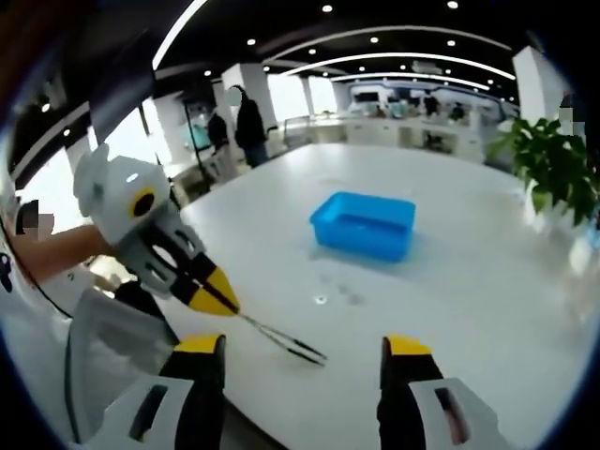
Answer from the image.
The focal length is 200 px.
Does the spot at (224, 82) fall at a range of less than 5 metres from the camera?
yes

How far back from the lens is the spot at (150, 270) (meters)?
0.140 metres

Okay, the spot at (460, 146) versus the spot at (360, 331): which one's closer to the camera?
the spot at (360, 331)

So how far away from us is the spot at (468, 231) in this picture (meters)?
0.325 metres

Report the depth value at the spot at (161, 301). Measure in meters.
0.309 metres

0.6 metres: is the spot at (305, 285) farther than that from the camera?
no

